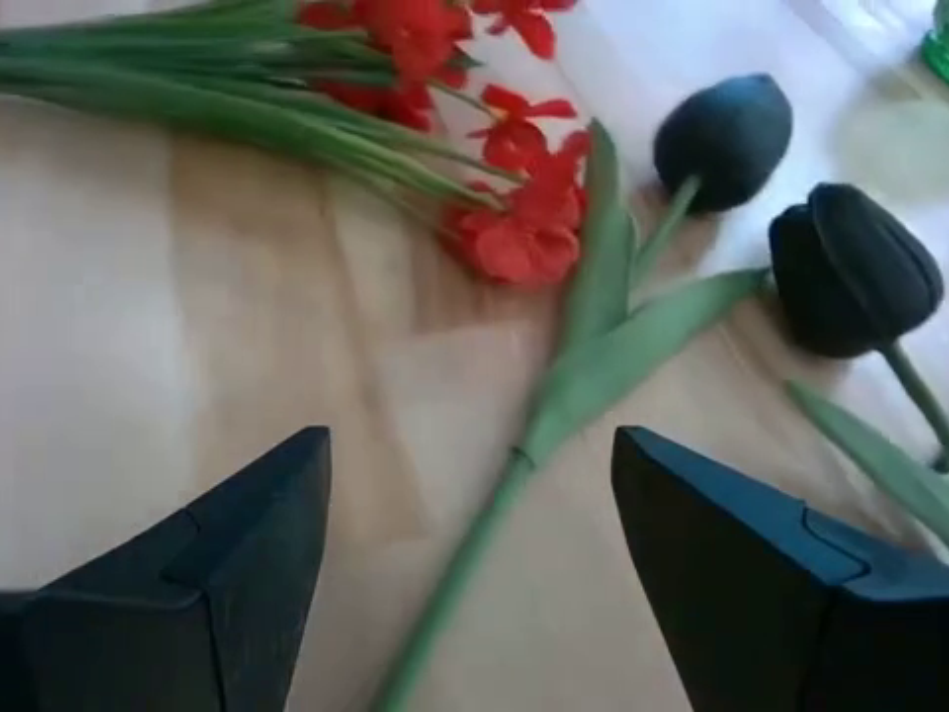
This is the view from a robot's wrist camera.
Tell me whether the red blossom at (513,137) is left or right of the end effector.

right

Measure the gap from the fingertips to the dark tulip at (859,279). Give it in inches. Digits only.

4.6

Along the tool's pointing axis, how far past the tip is the red blossom at (513,137), in inches? Digits only.

3.5

I'd like to know the vertical offset, gripper frame, from my fingers' line to the red blossom at (513,137). Give it in inches. Digits only. Count up as positive.

1.9

